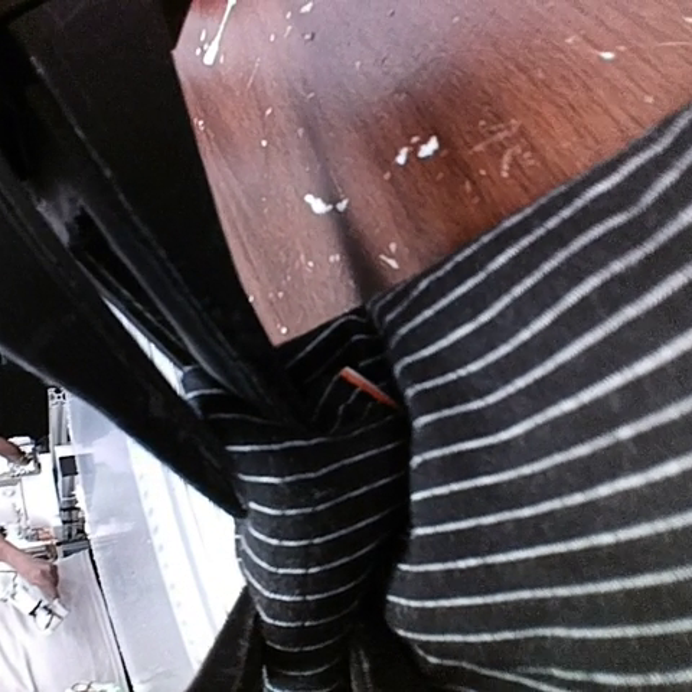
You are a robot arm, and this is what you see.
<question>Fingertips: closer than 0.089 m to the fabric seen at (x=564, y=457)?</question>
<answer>yes</answer>
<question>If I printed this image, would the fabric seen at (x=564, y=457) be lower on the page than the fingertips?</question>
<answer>no</answer>
